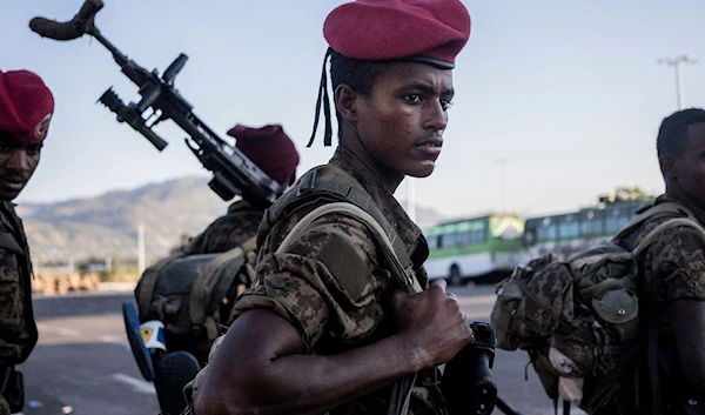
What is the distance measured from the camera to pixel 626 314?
3367 millimetres

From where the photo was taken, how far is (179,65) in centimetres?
482

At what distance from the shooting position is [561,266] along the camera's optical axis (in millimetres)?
3654

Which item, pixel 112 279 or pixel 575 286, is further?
pixel 112 279

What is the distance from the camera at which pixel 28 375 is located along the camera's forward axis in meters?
12.2

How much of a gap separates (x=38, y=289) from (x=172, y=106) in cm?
4891

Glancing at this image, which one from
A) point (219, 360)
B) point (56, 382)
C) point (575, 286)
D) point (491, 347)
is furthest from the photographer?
point (56, 382)

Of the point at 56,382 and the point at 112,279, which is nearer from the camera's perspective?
the point at 56,382

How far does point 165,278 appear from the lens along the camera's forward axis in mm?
4559

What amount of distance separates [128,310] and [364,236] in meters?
2.23

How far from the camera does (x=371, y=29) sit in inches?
84.6

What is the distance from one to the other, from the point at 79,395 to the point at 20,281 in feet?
24.2

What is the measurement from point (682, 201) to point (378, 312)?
203 cm

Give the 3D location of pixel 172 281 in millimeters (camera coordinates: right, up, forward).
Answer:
(-907, -372, 4512)

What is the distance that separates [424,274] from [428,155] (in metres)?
0.31

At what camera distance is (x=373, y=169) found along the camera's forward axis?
2.26 meters

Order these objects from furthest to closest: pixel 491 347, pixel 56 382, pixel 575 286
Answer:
pixel 56 382 > pixel 575 286 > pixel 491 347

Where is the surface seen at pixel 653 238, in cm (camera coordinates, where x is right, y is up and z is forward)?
(114, -12, 340)

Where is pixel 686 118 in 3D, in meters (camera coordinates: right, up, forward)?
(1.34, 0.36, 3.61)

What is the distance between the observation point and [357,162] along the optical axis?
7.40ft

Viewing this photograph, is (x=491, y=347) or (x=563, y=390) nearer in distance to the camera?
(x=491, y=347)

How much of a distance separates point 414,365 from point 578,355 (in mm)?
1715

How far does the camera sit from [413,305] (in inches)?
78.7
